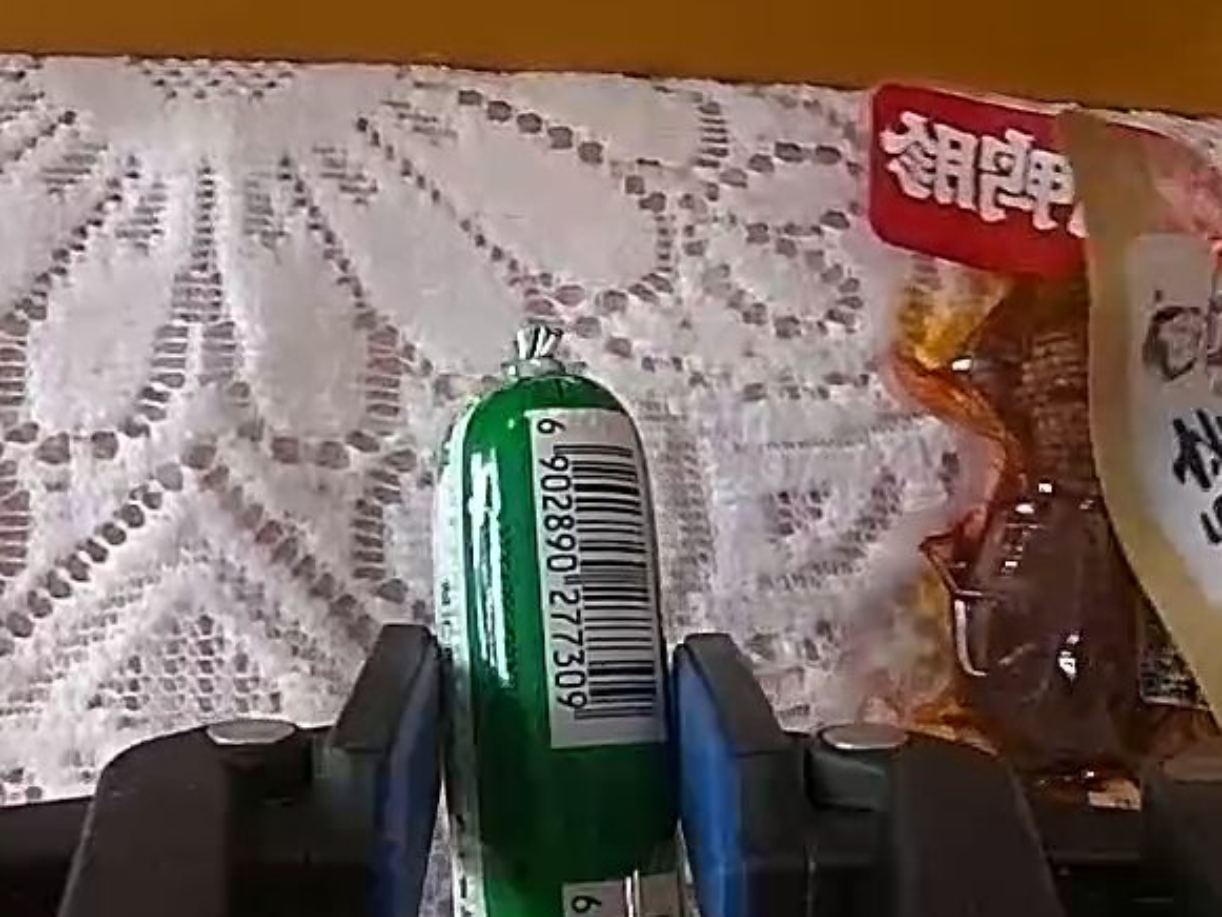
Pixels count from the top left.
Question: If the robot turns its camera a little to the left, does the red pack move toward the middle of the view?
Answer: no

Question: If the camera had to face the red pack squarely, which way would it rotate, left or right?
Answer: right

